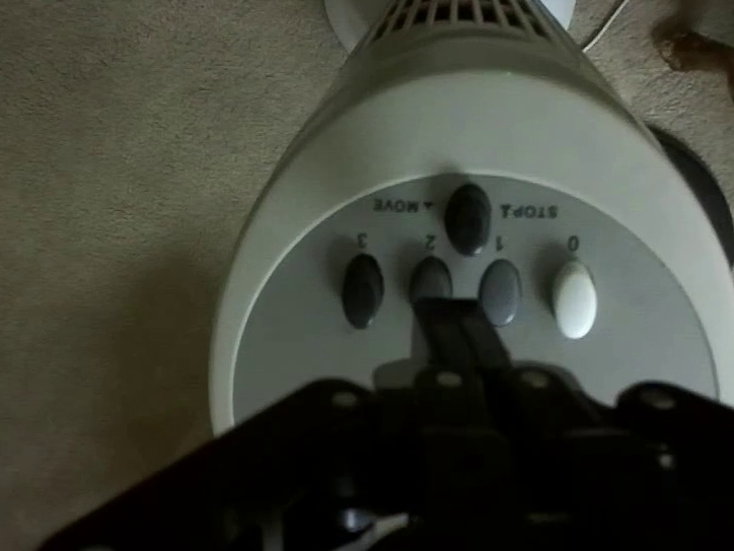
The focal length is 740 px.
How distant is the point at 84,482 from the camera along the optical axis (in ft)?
3.98

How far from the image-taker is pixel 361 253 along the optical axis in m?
0.20

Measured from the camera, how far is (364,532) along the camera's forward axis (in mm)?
124

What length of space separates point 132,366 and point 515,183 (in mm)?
1001

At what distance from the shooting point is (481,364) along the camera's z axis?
139 millimetres

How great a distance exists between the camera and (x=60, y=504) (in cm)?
124.0

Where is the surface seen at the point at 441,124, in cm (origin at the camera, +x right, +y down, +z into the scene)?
(1.9, -3.9, 19.4)

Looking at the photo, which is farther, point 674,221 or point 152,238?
point 152,238

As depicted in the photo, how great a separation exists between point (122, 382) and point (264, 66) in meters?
0.53

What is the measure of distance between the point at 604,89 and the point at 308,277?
0.327 feet

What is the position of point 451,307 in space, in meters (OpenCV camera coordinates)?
(0.018, 0.007, 0.161)

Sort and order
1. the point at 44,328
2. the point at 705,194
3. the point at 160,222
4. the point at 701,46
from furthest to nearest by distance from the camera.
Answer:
the point at 44,328 → the point at 160,222 → the point at 705,194 → the point at 701,46

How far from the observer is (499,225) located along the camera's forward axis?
19.8 cm

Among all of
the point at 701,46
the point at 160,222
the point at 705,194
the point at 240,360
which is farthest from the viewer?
the point at 160,222

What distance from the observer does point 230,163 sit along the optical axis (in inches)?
37.34

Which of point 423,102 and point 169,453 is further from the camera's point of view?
point 169,453

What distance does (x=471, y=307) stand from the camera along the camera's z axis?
16.2 cm

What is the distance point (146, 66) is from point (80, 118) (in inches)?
4.61

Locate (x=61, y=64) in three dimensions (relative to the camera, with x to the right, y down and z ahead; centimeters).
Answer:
(-38.4, -26.6, 90.7)

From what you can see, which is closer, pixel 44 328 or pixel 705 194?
pixel 705 194

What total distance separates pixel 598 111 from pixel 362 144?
60 millimetres

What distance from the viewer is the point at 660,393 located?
0.410ft

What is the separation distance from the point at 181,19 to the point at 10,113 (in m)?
0.27
